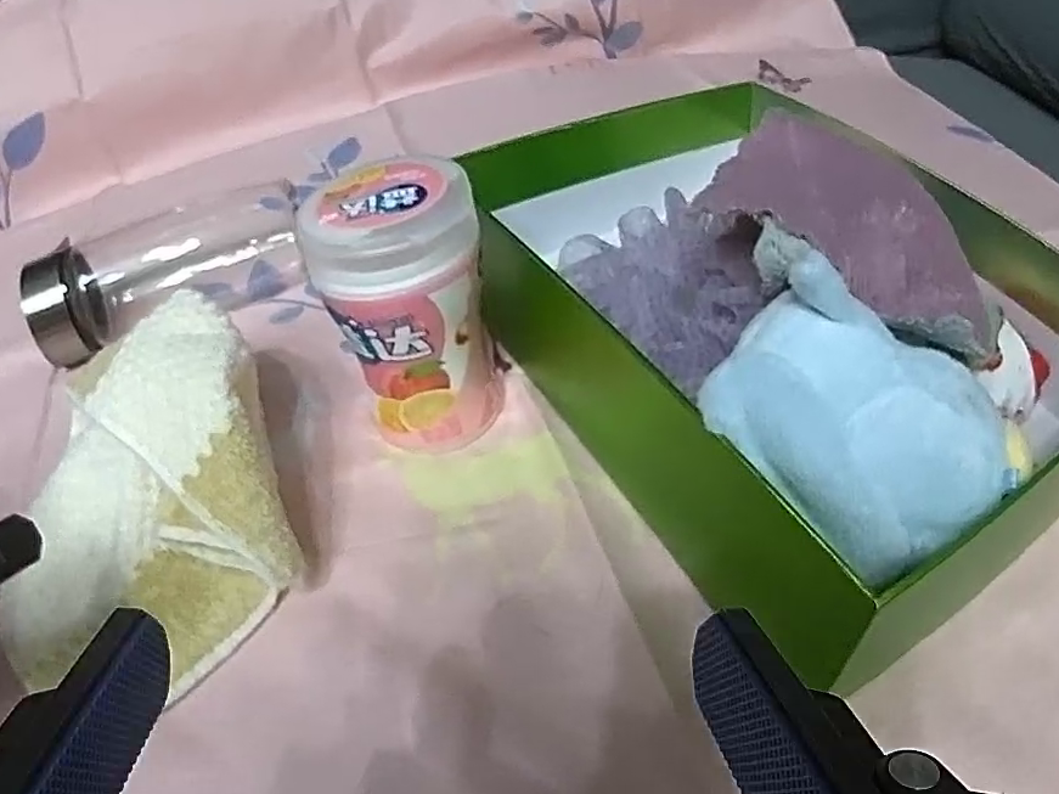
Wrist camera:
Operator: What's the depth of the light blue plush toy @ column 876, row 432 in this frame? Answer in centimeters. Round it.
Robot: It's roughly 17 centimeters from the lens.
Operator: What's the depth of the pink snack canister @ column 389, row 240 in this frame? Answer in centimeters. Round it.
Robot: It's roughly 24 centimeters from the lens.
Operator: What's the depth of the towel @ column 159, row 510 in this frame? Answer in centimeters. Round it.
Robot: It's roughly 27 centimeters from the lens.
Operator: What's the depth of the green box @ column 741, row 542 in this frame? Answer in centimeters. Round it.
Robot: It's roughly 20 centimeters from the lens.
